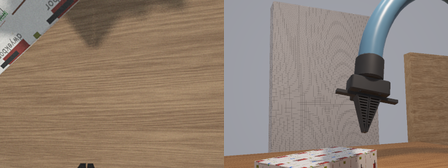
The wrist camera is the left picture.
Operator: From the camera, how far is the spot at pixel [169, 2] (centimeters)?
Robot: The camera is 14.9 centimeters from the spot at pixel [169, 2].
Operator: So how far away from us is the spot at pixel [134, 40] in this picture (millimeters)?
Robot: Maybe 169 millimeters.
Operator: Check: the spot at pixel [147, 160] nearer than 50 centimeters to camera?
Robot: Yes.
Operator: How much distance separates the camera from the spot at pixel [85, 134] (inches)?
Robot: Depth: 9.7 inches.
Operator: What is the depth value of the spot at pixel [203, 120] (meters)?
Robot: That's 0.203 meters.
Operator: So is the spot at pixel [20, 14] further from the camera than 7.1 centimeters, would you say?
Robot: Yes.
